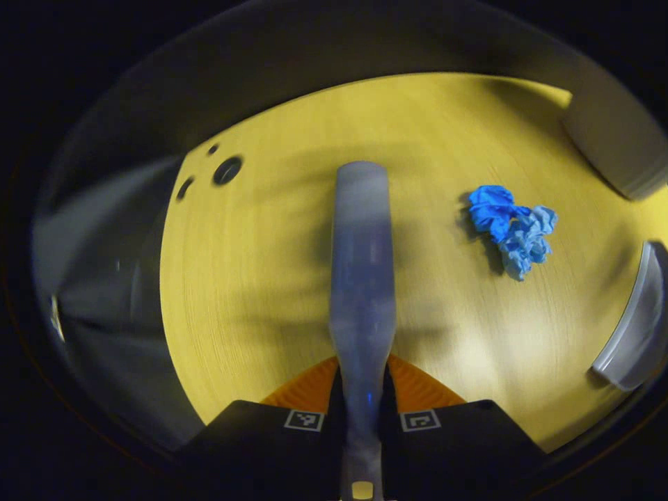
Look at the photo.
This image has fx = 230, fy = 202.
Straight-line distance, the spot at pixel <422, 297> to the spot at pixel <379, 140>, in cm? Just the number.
18.3
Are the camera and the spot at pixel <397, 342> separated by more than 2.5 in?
yes
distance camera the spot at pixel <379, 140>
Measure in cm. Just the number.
20.6
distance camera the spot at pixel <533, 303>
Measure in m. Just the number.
0.126
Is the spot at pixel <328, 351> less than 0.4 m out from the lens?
yes
